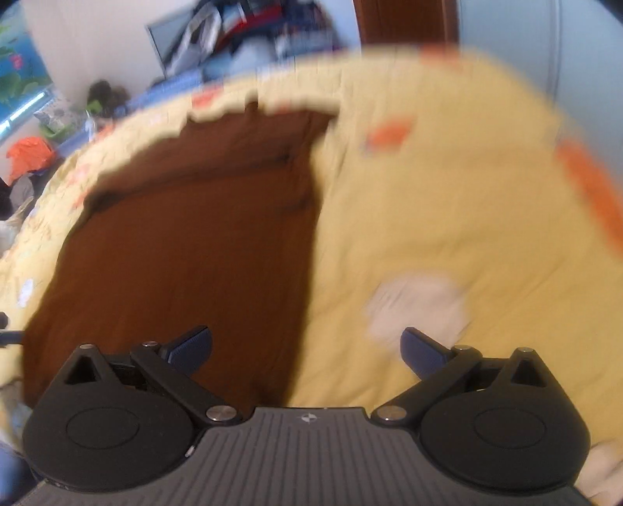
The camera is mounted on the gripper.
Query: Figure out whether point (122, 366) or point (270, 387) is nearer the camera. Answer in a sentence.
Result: Pretty sure it's point (122, 366).
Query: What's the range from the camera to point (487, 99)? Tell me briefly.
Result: About 367 mm.
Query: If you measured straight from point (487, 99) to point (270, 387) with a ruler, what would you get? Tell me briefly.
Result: 523 mm or so.
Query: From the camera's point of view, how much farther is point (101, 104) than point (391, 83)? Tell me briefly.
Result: 1518 mm.
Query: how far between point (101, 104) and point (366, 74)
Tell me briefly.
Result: Close to 2838 mm.
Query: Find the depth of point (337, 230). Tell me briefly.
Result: 260 mm or so.
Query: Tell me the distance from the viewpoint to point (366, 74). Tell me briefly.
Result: Roughly 514 mm.
